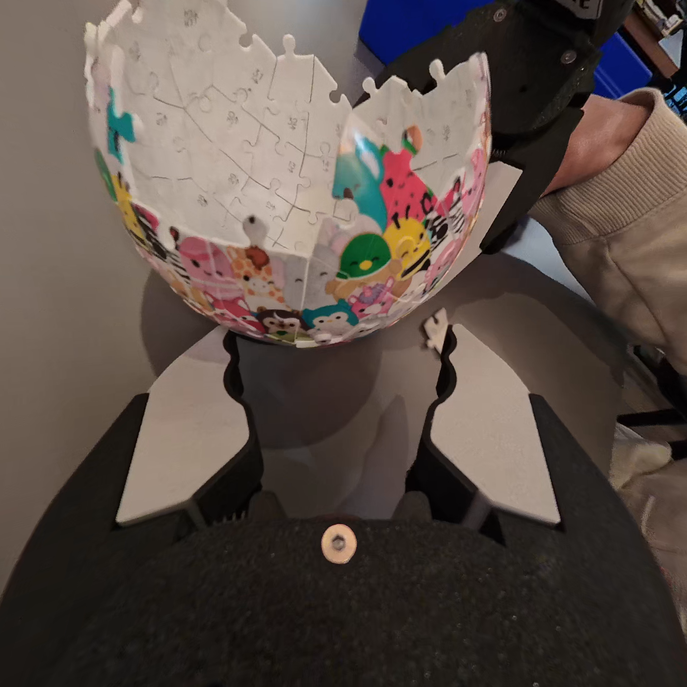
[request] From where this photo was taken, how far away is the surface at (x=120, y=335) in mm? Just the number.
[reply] 132
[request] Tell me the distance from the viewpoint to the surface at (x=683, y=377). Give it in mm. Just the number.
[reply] 336
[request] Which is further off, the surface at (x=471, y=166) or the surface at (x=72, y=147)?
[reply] surface at (x=72, y=147)
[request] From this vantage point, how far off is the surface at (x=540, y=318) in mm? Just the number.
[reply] 272
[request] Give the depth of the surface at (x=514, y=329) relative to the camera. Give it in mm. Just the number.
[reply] 251
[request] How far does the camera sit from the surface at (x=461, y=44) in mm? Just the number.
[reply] 144
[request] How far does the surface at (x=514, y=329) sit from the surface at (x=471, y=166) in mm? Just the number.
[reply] 214
